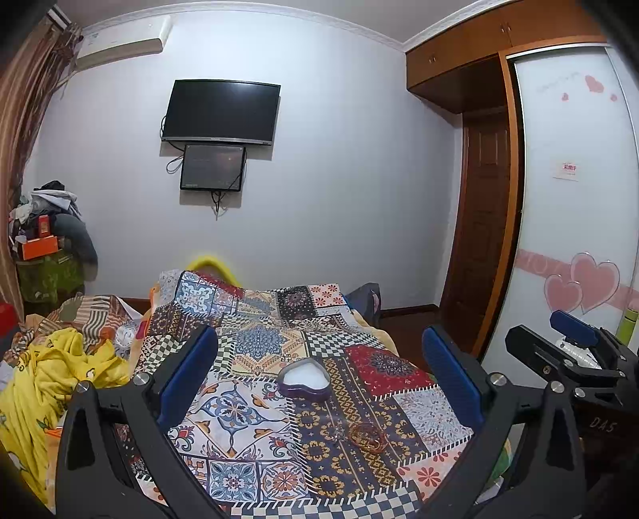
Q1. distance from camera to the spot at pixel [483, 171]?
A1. Estimated at 1.68 metres.

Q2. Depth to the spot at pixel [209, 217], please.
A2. 1.45 metres or so.

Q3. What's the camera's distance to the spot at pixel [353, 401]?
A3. Close to 0.39 metres.

